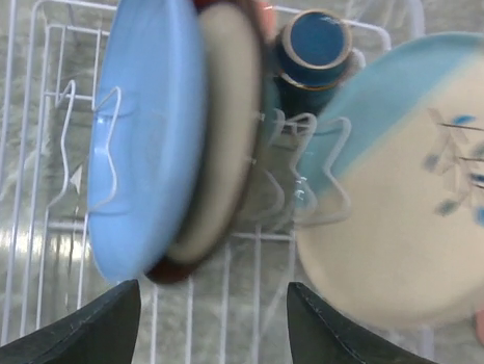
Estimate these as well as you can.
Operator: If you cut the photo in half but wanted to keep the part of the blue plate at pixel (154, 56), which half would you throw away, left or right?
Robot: Right.
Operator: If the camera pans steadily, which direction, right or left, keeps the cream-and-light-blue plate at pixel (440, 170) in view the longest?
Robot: Right.
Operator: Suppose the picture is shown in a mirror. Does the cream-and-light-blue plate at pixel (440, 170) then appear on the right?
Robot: No.
